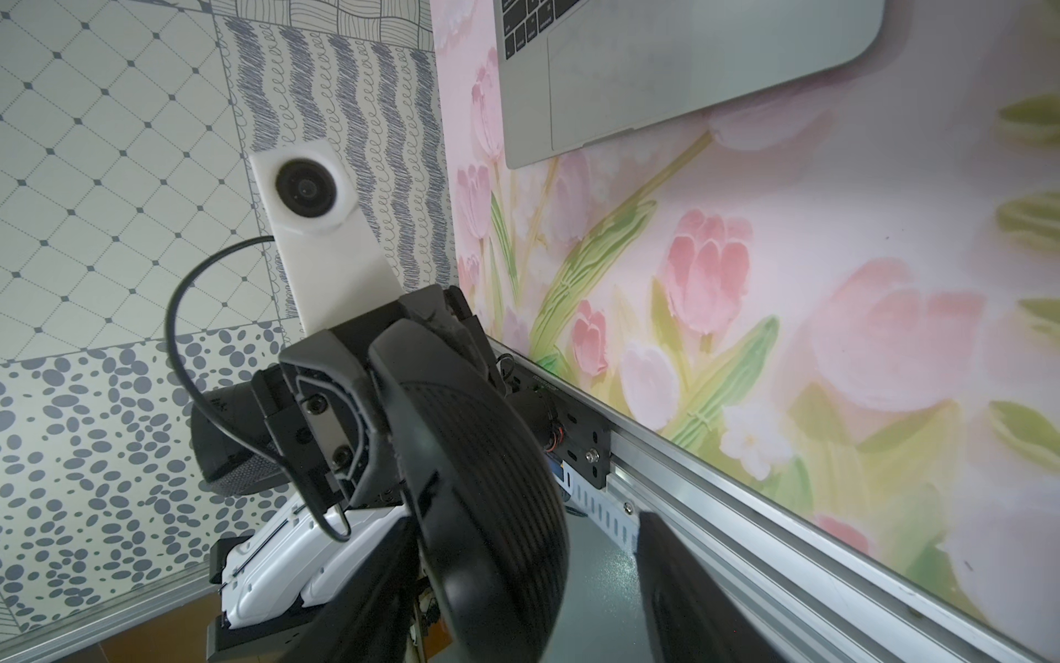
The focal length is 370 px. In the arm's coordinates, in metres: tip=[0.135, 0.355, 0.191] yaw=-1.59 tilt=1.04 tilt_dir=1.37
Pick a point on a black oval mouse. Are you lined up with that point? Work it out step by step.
Black oval mouse: at (488, 487)
Spot straight below the gripper: (845, 375)
Offset right in the image: about 0.010 m, ignoring height (the point only appears left of the landing spot because of the viewpoint)
Offset up in the image: about 0.028 m, ignoring height (the point only appears below the landing spot because of the viewpoint)
Image right, in the arm's axes = (cos(yaw), sin(yaw)) = (cos(-1.59), sin(-1.59)) = (-0.019, -1.000)
Image up, in the arm's axes = (-sin(yaw), cos(yaw)) = (1.000, -0.019)
Move = offset right * image right + offset up * image up = 0.010 * (-0.019, -1.000) + 0.028 * (1.000, -0.019) = (0.028, -0.011) m
Target = tip + move = (0.135, 0.355) + (0.028, -0.011) = (0.163, 0.344) m
Length of the move = sqrt(0.028^2 + (-0.011)^2) = 0.030 m
Lined up (within 0.02 m)? 0.030 >= 0.02, so no
